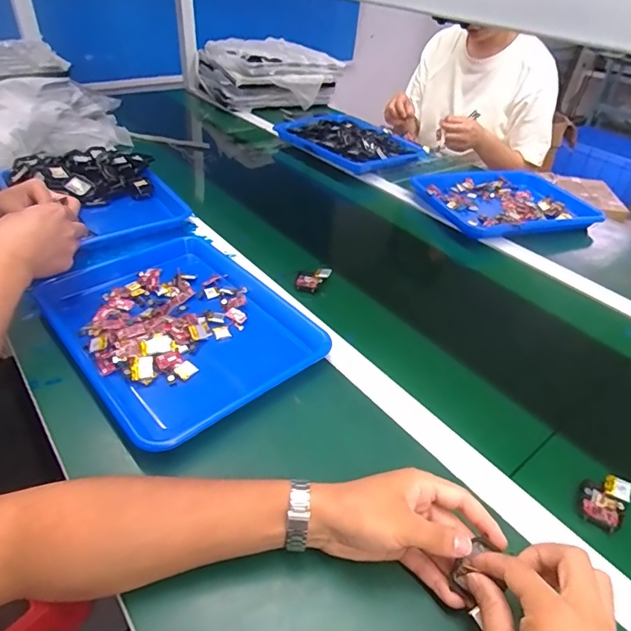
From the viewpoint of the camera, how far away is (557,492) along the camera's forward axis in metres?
0.444

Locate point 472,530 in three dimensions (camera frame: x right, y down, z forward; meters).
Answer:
(0.123, 0.169, 0.360)

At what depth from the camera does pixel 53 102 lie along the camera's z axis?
2.910 ft

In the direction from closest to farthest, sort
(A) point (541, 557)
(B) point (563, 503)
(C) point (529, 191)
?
(A) point (541, 557) → (B) point (563, 503) → (C) point (529, 191)

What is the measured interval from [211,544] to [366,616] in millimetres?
131

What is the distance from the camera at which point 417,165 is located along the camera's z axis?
1046 mm

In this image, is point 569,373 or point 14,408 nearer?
point 14,408

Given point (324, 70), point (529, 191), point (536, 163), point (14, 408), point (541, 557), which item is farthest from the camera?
point (324, 70)

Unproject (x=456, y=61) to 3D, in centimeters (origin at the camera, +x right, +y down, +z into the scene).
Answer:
(35.7, -64.3, 116.3)

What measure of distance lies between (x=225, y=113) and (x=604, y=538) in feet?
4.178

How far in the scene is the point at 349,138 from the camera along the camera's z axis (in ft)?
3.473

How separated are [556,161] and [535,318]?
1407 millimetres

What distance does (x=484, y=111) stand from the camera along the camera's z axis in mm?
1150

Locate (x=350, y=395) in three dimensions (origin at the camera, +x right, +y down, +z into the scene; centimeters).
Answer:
(3.9, 8.9, 51.2)

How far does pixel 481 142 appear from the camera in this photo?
3.536 feet

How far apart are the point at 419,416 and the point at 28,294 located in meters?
0.502

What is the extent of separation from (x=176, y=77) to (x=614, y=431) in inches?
74.31

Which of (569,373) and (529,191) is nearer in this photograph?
(529,191)

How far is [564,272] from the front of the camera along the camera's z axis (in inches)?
28.25

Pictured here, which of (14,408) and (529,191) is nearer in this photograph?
(14,408)

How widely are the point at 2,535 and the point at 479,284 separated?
1378 mm

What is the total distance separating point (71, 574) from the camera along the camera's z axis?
319 millimetres

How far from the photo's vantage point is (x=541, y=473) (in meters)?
0.460
